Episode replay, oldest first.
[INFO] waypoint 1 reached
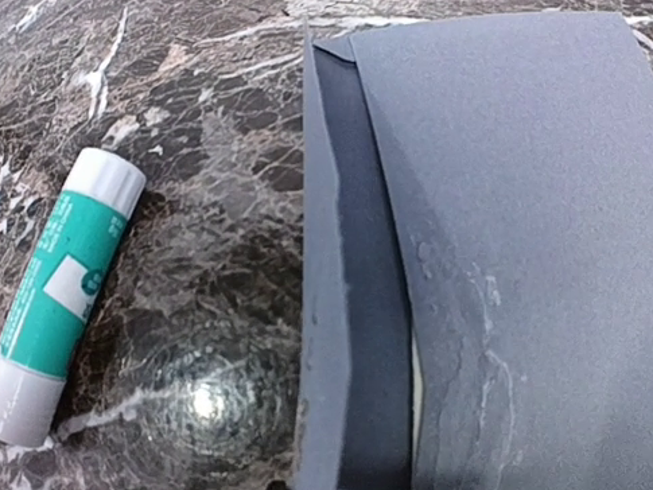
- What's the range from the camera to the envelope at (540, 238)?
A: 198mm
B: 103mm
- B: 103mm
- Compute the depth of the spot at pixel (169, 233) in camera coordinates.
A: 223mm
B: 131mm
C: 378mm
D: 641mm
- B: 131mm
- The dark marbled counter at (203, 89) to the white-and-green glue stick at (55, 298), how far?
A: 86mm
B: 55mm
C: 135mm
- A: 86mm
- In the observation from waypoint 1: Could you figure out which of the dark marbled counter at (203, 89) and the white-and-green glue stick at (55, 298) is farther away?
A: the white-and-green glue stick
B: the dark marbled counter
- B: the dark marbled counter
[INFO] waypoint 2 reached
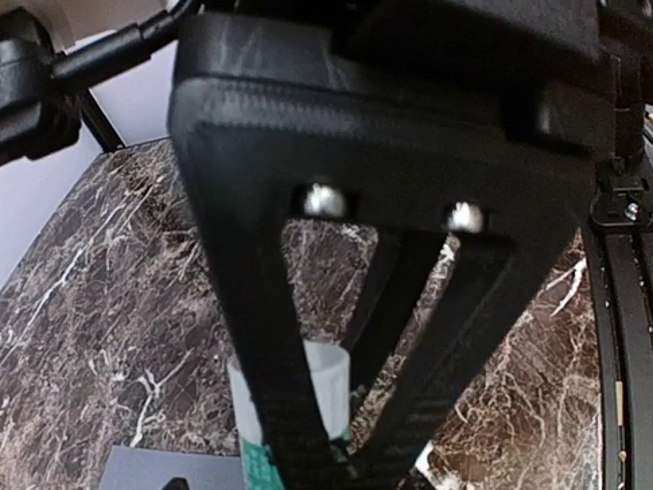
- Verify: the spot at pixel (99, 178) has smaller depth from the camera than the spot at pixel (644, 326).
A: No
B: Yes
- A: No
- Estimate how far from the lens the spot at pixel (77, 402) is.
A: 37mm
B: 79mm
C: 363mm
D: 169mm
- C: 363mm
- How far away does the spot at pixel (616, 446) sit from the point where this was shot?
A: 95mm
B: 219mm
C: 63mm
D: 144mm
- B: 219mm
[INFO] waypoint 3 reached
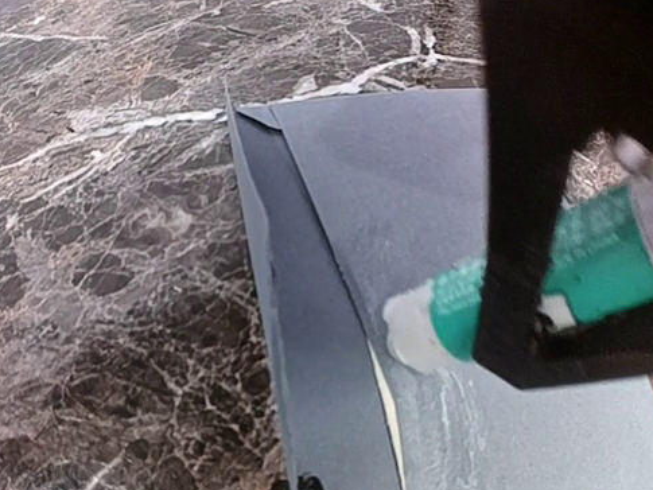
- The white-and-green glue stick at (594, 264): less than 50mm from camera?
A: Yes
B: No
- B: No
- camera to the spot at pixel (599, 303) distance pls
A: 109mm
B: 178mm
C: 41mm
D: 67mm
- D: 67mm
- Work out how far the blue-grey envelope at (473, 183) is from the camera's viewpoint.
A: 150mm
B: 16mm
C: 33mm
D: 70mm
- A: 150mm
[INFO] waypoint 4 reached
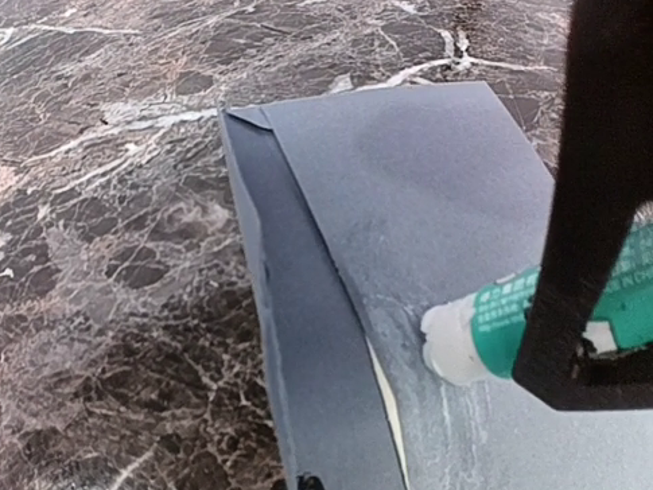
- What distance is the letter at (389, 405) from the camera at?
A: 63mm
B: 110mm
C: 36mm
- B: 110mm
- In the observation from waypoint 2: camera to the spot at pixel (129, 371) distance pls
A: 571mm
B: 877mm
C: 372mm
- C: 372mm
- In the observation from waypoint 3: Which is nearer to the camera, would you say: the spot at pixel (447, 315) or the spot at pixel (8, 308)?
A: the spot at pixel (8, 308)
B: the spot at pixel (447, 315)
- B: the spot at pixel (447, 315)
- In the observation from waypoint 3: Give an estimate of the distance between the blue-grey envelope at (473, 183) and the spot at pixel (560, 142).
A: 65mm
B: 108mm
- B: 108mm
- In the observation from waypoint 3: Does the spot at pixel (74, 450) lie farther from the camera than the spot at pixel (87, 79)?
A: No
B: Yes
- A: No
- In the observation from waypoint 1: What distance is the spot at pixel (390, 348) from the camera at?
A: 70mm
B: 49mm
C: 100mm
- C: 100mm
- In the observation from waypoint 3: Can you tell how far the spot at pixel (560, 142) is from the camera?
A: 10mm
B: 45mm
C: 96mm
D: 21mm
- B: 45mm
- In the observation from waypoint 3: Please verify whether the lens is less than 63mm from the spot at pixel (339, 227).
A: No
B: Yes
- A: No
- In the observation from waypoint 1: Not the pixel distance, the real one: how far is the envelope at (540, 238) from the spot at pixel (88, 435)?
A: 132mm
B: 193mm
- A: 132mm
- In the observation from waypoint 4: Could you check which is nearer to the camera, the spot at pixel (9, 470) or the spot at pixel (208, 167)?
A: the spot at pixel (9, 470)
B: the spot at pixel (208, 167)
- A: the spot at pixel (9, 470)
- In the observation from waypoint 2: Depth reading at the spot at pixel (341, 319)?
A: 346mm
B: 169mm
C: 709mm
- A: 346mm
